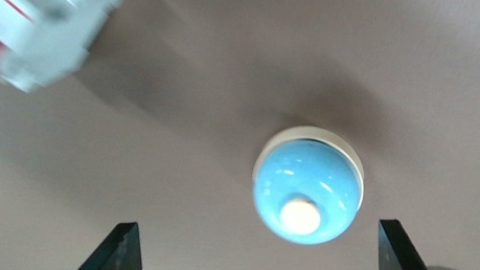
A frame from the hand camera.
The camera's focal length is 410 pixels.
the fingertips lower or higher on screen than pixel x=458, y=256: higher
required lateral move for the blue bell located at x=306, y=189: right
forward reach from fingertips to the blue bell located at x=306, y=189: 4.1 cm
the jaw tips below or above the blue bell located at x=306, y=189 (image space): below
